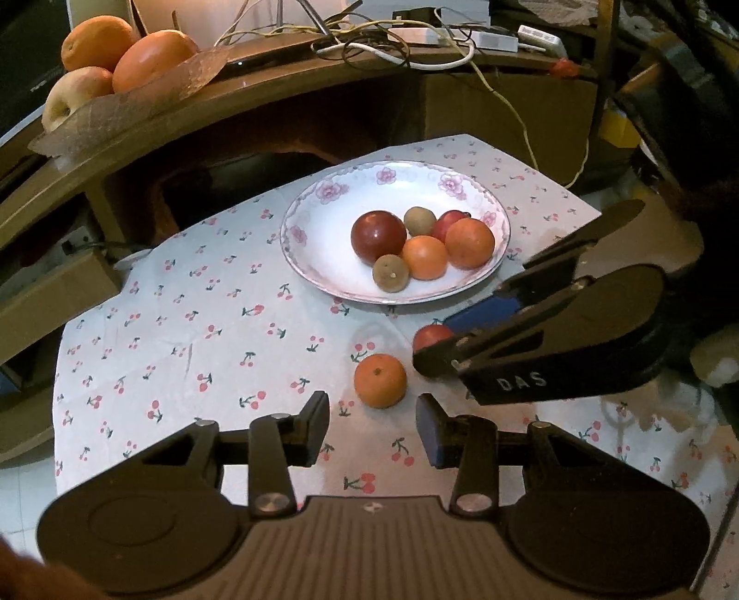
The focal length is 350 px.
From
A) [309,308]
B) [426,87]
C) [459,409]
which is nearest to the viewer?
[459,409]

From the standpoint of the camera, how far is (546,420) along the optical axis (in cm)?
18.5

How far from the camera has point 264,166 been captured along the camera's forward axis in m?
0.398

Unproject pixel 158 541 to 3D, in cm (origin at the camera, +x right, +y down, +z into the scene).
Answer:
(-3.6, 3.7, 4.0)

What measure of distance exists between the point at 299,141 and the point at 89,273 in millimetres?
279

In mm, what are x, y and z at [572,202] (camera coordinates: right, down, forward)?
(221, -130, 319)

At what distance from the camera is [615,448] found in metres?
0.165

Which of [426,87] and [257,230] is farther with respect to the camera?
[426,87]

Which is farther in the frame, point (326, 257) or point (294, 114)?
point (294, 114)

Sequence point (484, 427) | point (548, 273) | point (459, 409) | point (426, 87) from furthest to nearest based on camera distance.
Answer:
point (426, 87) → point (459, 409) → point (548, 273) → point (484, 427)

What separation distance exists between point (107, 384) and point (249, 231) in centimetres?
19.6

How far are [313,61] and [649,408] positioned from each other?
462mm

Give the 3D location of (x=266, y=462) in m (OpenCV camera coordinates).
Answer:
(-0.027, 0.035, 0.078)

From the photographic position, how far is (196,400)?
20.8 cm

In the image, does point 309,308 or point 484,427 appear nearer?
point 484,427

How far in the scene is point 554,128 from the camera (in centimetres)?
48.8

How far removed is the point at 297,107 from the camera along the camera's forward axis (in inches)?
16.00

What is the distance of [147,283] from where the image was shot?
282 mm

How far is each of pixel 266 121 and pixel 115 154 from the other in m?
0.220

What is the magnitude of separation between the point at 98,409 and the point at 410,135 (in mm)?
488

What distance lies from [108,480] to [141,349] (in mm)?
224

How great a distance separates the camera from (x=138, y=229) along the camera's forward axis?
0.318 meters

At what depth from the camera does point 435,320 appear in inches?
9.46
